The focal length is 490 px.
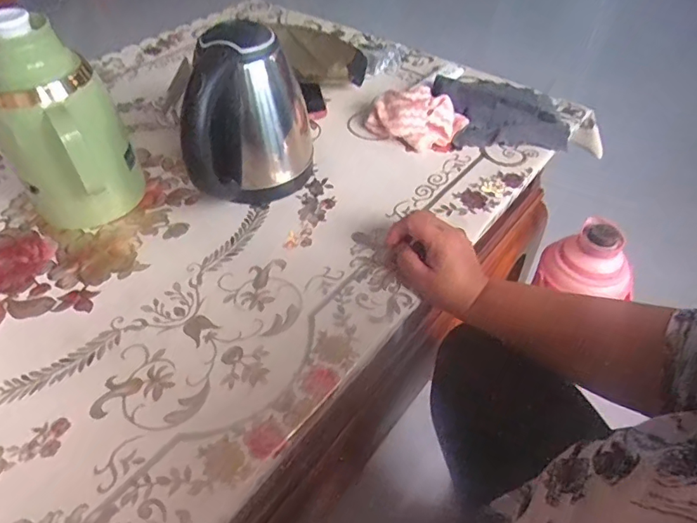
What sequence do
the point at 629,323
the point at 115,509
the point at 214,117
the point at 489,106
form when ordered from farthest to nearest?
the point at 489,106 → the point at 214,117 → the point at 629,323 → the point at 115,509

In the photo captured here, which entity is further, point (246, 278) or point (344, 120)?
point (344, 120)

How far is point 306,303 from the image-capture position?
0.530m

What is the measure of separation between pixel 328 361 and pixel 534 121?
1.625ft

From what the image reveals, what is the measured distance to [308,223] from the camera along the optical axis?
2.019 feet

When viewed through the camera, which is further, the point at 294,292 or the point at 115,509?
the point at 294,292

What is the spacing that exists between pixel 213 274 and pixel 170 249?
0.070 metres

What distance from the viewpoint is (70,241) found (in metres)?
0.587

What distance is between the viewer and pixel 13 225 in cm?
61.0

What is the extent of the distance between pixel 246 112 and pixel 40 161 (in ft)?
0.761

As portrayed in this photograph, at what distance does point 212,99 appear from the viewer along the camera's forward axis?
515mm

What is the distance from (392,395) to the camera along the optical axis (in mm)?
716

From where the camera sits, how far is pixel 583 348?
507 mm

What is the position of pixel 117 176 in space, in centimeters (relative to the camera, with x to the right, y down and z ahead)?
(-28.0, -10.3, 59.1)

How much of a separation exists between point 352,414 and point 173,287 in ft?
1.038

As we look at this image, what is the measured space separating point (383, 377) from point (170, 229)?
35.0 centimetres

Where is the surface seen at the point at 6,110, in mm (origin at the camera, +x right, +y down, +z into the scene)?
(-353, -155, 504)

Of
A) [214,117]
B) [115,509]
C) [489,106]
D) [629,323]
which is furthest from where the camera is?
[489,106]

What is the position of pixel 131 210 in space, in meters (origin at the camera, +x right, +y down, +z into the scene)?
(-0.278, -0.065, 0.626)

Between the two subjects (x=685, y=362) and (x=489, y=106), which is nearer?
(x=685, y=362)

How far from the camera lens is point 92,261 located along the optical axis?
1.857 ft

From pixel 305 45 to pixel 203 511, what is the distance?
0.728 metres

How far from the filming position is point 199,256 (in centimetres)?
57.4
